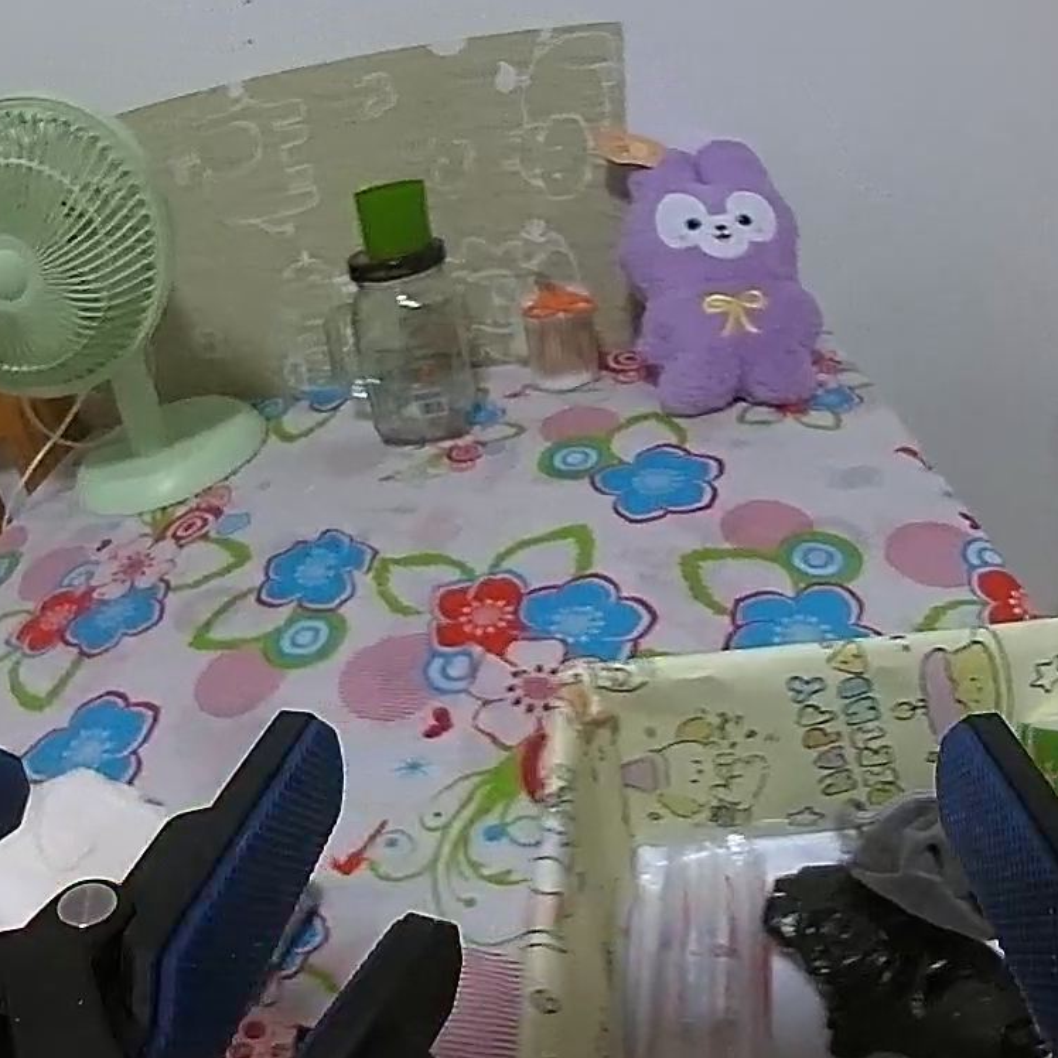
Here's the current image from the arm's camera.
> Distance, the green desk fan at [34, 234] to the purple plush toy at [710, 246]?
473 millimeters
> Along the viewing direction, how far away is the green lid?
569 millimeters
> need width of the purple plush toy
118 millimeters
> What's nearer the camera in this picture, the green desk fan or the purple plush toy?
the green desk fan
